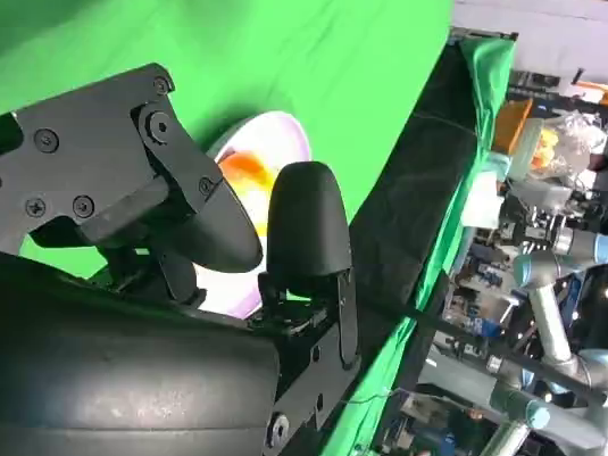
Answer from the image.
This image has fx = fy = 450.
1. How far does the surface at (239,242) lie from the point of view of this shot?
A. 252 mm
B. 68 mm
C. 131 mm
C
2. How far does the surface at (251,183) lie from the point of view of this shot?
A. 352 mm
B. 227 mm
A
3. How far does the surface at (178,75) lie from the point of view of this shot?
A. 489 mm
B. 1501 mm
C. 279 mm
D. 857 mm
C
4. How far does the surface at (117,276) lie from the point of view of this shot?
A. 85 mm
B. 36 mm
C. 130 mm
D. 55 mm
C
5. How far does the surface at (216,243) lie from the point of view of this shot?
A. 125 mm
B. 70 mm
A
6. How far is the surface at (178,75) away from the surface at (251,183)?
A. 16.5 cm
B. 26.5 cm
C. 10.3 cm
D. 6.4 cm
C
